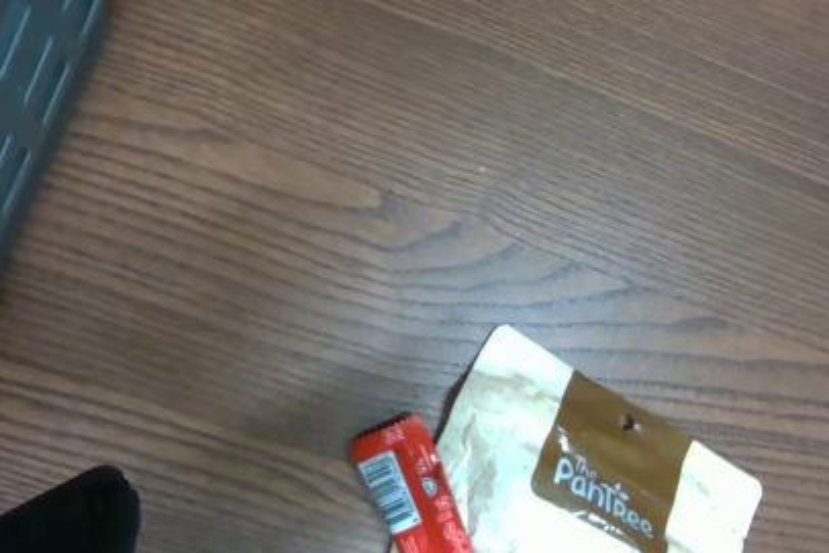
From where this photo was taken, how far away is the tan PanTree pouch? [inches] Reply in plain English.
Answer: The tan PanTree pouch appears at a camera distance of 11.3 in.
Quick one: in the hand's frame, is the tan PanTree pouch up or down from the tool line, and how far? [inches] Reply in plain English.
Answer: Seen from the wrist camera, the tan PanTree pouch sits off the gripper axis vertically, at 5.8 in down.
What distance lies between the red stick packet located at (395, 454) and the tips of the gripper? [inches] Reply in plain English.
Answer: Measured at the fingertips, my distance to the red stick packet is 7.7 in.
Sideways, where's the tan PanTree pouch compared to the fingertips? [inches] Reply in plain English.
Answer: In the left-right direction, the tan PanTree pouch is displaced from the claw by 2.2 in to the right.
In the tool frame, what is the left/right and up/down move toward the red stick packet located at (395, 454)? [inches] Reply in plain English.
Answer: In the gripper's frame, pointing the fingers straight at the red stick packet located at (395, 454) calls for a shift of 1.4 in to the left and 4.8 in down.
